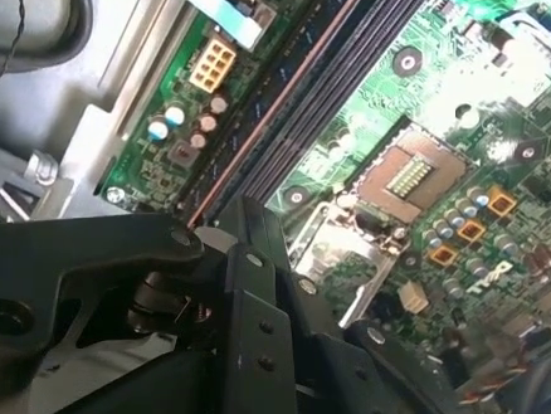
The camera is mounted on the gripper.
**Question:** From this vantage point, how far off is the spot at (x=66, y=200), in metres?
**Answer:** 0.220

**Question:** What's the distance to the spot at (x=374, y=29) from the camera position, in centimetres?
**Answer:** 19.4

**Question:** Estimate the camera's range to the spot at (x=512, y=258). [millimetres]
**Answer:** 272

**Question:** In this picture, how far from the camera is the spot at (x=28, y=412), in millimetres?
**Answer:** 64

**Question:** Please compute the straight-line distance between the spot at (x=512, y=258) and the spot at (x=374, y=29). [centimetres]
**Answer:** 15.1

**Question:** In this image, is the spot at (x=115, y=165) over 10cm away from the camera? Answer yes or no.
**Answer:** yes

